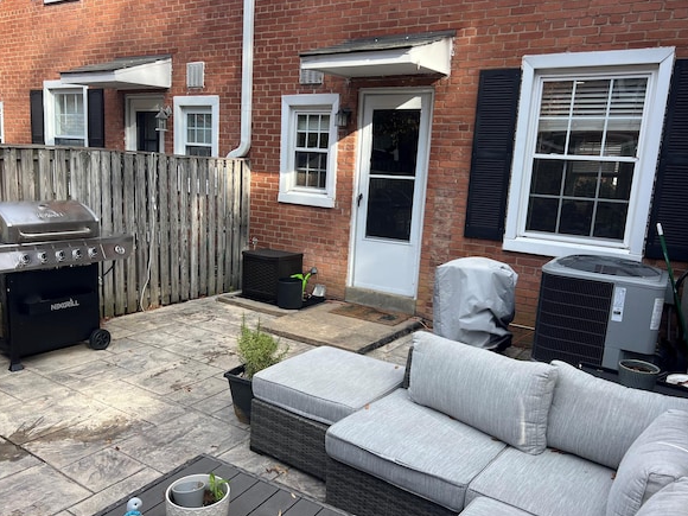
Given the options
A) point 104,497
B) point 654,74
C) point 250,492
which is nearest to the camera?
point 250,492

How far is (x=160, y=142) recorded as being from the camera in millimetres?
7936

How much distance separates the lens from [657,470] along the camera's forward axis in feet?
5.50

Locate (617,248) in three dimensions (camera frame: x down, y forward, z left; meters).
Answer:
(-0.08, 4.85, -2.47)

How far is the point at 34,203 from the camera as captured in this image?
4.07 metres

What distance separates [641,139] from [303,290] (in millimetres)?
3690

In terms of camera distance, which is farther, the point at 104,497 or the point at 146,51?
the point at 146,51

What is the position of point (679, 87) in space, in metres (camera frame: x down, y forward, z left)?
(-1.40, 4.42, -2.74)

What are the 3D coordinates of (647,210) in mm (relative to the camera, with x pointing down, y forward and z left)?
(-409, 4645, -2615)

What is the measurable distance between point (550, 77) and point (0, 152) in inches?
195

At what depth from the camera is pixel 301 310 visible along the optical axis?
19.8 ft

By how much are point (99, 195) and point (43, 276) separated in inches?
56.0

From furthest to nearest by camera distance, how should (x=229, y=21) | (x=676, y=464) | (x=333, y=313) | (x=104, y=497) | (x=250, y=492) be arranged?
(x=229, y=21) → (x=333, y=313) → (x=104, y=497) → (x=250, y=492) → (x=676, y=464)

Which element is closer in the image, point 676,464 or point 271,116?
point 676,464

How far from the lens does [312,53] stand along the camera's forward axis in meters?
5.47

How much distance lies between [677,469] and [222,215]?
5.73 metres

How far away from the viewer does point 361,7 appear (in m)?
5.97

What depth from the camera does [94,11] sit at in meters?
8.46

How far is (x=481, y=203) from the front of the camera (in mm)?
5370

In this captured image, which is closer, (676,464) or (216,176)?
(676,464)

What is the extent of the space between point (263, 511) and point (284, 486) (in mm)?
205

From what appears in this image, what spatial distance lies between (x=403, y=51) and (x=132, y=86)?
175 inches

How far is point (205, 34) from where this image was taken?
7.26 metres
